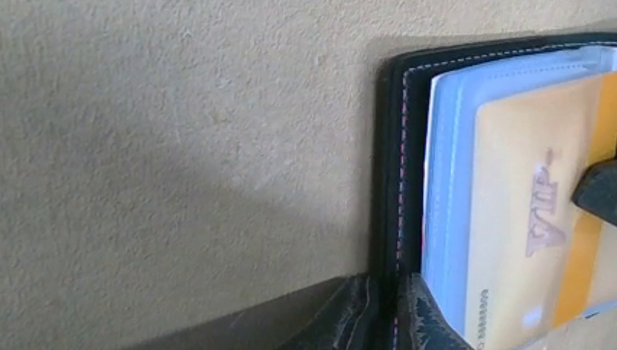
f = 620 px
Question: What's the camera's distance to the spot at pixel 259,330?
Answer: 13.8 cm

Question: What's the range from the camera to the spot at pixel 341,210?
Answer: 14.0 cm

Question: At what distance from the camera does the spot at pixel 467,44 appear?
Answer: 14.5 cm

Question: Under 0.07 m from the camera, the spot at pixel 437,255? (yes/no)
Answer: no

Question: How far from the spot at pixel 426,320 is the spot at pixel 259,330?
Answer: 4.5 cm

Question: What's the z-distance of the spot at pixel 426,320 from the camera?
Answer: 10.7 cm

